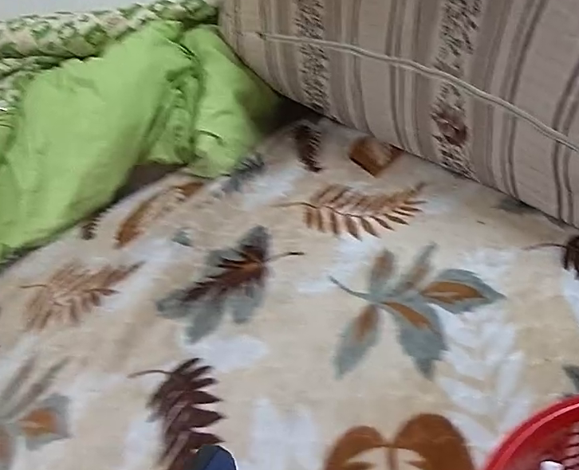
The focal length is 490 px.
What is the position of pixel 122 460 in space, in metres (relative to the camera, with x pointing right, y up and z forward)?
(-0.127, -0.149, 0.308)

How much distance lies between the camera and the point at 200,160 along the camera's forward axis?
0.778 metres

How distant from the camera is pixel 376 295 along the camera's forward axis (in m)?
0.410

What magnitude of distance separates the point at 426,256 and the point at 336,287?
93 millimetres

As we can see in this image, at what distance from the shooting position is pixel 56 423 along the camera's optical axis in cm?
35.5

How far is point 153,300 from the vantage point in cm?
47.5

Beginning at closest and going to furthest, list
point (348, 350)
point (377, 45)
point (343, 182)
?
1. point (348, 350)
2. point (377, 45)
3. point (343, 182)

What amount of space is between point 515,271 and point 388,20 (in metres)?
0.344

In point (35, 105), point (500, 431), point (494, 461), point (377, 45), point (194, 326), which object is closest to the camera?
point (494, 461)

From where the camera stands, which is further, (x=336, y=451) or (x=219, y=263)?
(x=219, y=263)

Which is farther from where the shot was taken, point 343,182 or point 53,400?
point 343,182

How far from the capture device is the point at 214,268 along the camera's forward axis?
50.6 cm

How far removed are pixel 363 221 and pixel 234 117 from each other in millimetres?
312

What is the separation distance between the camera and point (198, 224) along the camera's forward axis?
0.579 m

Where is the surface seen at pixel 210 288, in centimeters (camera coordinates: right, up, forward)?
(-7.8, -5.0, 47.5)

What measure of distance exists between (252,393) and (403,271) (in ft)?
0.600

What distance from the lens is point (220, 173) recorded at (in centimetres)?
71.9

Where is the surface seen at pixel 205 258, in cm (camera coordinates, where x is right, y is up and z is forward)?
(-9.2, -2.3, 52.7)

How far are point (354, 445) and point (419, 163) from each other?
1.546ft

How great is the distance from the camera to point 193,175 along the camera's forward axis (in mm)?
774

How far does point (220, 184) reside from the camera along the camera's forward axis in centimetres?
68.3

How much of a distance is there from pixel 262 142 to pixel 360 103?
0.180m

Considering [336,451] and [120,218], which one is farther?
[120,218]
